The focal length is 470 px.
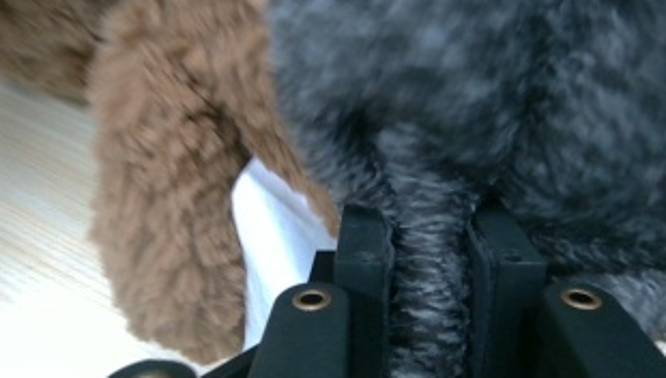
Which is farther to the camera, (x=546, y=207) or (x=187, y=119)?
(x=187, y=119)

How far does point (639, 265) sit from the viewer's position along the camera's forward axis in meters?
0.088

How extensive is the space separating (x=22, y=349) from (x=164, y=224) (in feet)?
0.351

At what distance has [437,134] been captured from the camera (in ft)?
0.270

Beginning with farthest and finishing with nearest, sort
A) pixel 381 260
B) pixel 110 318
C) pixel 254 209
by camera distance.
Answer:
pixel 110 318 → pixel 254 209 → pixel 381 260

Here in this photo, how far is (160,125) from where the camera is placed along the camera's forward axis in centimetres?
11.7

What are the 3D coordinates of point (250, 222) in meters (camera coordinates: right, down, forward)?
(-0.018, 0.008, 0.108)

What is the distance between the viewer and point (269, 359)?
2.32 inches

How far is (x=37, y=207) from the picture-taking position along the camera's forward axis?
0.201 m

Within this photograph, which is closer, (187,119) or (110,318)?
(187,119)

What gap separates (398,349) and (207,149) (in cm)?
6.7

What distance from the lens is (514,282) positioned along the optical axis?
0.073 metres

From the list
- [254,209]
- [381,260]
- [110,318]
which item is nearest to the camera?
[381,260]

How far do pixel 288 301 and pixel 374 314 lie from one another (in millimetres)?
15

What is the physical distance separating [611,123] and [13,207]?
0.218 meters

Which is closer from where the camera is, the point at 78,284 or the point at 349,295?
the point at 349,295

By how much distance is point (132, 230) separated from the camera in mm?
116

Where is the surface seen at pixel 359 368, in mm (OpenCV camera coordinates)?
(5, 30, 79)

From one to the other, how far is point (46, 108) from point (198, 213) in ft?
0.481

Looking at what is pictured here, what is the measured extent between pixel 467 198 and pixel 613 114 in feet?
0.097

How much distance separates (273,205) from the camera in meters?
0.097

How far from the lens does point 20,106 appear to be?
0.222 m

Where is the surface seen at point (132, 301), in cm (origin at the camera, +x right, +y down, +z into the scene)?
(-4.9, 2.8, 12.0)
